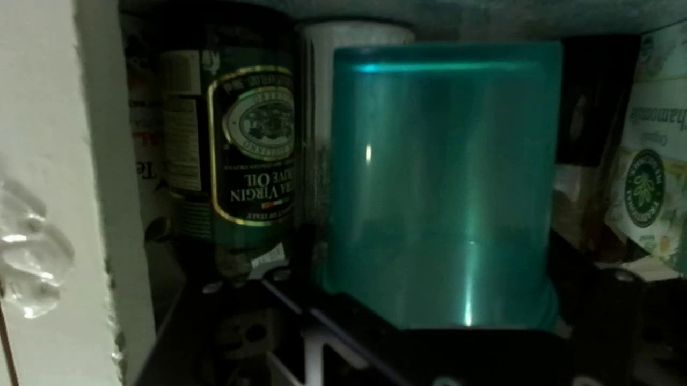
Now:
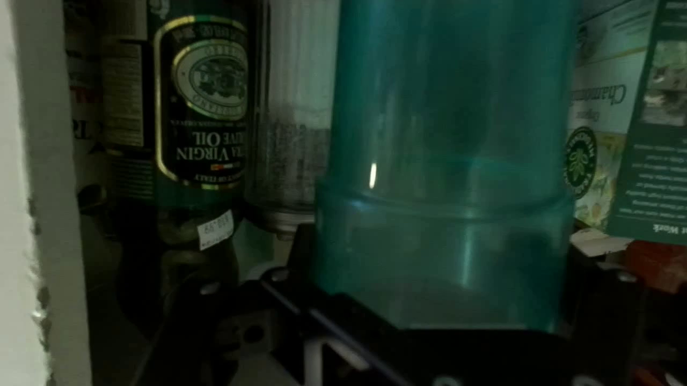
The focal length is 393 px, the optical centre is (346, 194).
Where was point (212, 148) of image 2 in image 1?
[263, 188]
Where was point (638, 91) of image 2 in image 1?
out of view
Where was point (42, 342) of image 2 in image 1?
[120, 379]
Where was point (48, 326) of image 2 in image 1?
[125, 366]
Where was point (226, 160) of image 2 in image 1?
[276, 197]
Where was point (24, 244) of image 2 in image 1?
[103, 297]
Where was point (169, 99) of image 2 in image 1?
[222, 148]
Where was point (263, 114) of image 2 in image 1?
[309, 149]
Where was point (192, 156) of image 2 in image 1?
[244, 197]
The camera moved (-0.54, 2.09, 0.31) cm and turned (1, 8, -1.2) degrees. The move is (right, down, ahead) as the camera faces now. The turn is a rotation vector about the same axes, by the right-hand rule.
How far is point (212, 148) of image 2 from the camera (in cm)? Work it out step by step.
In image 1: (263, 188)
Lens distortion: small
With the camera's turn undone = (263, 188) rotated by (-1, -8, 1.2) degrees = (204, 192)
Shift in y = 192 − 148 = 44 px
Pixels from centre = 192 − 194 = -2 px
Depth = (focal length × move down − pixels from centre × move ahead) ÷ shift = (393 × 2.09 − (-2) × 0.31) ÷ 44 = (821.37 − (-0.62)) ÷ 44 = 821.99 ÷ 44 = 18.7 cm
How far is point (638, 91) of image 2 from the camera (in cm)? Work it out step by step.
In image 1: out of view, so can't triangulate
Depth by eye ≈ 17.3 cm
